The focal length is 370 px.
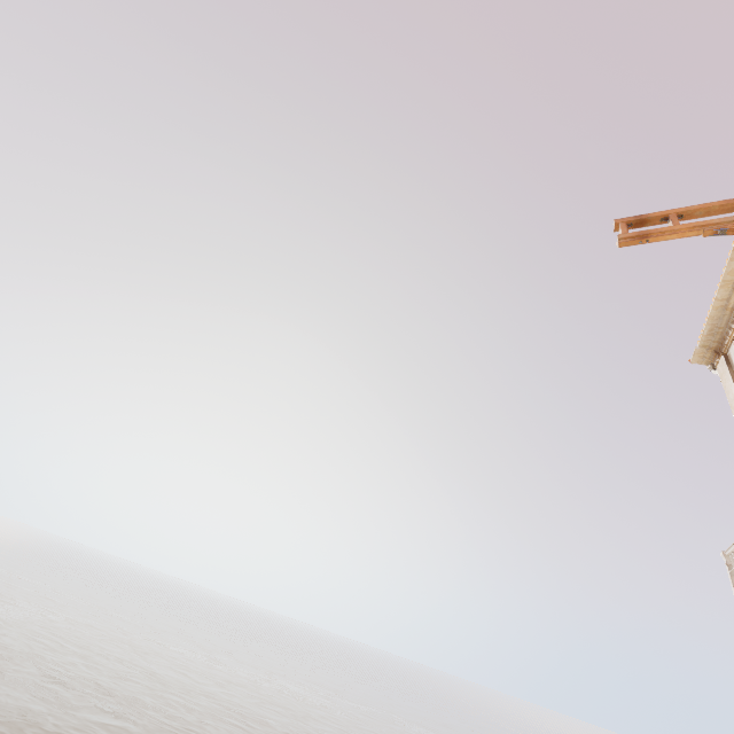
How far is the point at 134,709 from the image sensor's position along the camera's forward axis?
3656cm

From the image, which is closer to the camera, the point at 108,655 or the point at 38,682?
the point at 38,682

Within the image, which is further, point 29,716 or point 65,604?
point 65,604

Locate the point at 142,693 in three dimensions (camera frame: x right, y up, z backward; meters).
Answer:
(-25.53, -37.15, -41.78)

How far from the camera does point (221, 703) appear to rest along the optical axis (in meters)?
48.2

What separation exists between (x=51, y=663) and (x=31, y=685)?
9.29m

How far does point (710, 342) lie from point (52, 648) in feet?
234

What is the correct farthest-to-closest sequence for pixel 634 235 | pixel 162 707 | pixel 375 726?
pixel 375 726, pixel 162 707, pixel 634 235

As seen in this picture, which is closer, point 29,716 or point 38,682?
point 29,716

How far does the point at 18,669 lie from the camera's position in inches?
1435

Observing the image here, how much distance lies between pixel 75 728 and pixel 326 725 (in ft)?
133

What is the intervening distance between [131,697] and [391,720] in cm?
6143

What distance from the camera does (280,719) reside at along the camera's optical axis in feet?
164

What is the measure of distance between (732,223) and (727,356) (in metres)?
5.18

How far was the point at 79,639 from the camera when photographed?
55062mm

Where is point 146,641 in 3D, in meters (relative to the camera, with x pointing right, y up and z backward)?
(-41.92, -52.16, -69.69)

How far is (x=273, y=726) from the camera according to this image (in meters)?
46.2

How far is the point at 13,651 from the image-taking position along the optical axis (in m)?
40.5

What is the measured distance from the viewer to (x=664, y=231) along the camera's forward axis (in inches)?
337

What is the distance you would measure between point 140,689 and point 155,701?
351 centimetres

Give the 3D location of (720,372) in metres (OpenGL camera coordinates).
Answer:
(11.01, -0.16, -11.42)

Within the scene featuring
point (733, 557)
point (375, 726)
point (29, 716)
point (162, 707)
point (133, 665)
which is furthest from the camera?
point (375, 726)

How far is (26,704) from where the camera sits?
1179 inches
